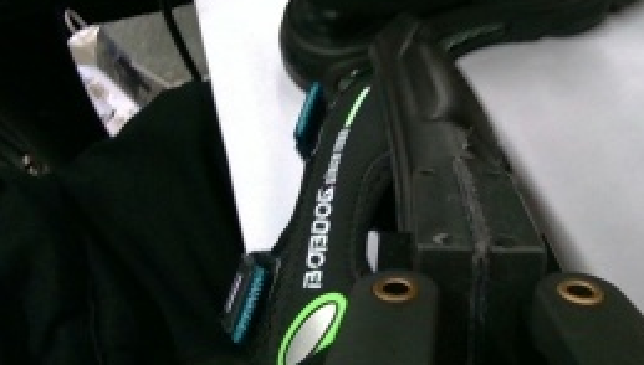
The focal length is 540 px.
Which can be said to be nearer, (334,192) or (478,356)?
(478,356)

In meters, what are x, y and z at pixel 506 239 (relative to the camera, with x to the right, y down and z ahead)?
(0.027, 0.009, 0.077)

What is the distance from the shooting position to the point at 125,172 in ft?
1.269

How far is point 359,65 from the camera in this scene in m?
0.232

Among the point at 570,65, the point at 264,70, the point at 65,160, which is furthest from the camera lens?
the point at 65,160

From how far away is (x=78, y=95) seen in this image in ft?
1.670

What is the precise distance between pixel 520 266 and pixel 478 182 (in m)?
0.021

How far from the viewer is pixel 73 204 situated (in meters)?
0.371

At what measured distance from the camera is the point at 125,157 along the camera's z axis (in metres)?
0.392

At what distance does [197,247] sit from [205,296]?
0.110 feet

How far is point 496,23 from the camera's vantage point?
228mm

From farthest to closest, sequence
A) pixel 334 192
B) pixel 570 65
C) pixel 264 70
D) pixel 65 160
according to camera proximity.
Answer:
1. pixel 65 160
2. pixel 264 70
3. pixel 570 65
4. pixel 334 192

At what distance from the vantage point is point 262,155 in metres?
0.255

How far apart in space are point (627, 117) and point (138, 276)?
284 millimetres

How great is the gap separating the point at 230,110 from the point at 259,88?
19 millimetres

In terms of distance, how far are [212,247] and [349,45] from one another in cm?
17.9

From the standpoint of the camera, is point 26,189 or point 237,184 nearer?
point 237,184

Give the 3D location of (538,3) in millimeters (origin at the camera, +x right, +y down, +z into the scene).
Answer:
(93, -78, 220)

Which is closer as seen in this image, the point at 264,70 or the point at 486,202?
the point at 486,202

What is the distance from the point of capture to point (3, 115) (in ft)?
1.634

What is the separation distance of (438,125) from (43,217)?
0.283 meters

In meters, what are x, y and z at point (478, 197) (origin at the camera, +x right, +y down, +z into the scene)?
(0.026, 0.003, 0.088)

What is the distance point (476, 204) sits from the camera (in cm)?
8.6
